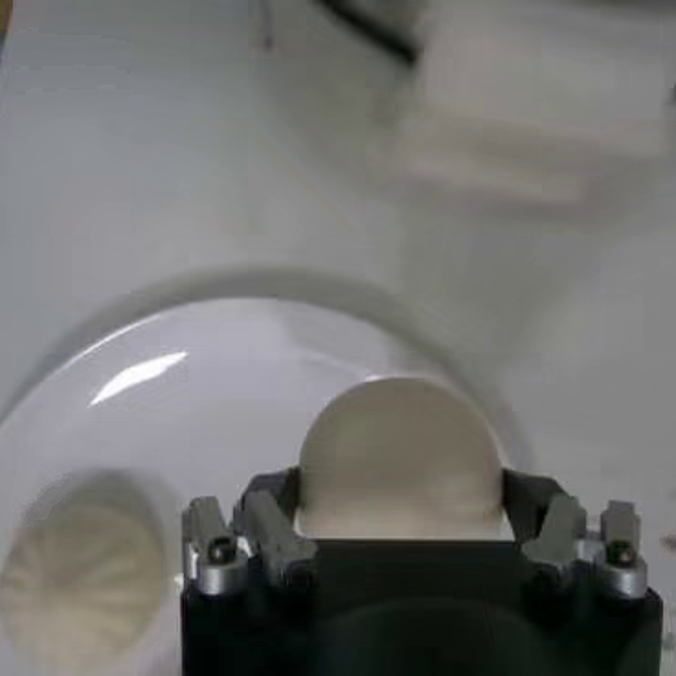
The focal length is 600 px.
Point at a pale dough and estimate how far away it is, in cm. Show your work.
Position in the image: (81, 581)
Endpoints: (15, 542), (144, 628)
Span in pixels = √((144 − 15)² + (628 − 542)²) = 155 px
True span ≈ 7.6 cm
Distance from the camera = focal length × true span / span in pixels = 600 × 7.6 / 155 = 29.4 cm
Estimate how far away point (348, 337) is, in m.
0.34
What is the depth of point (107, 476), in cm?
34.0
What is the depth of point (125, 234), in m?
0.36
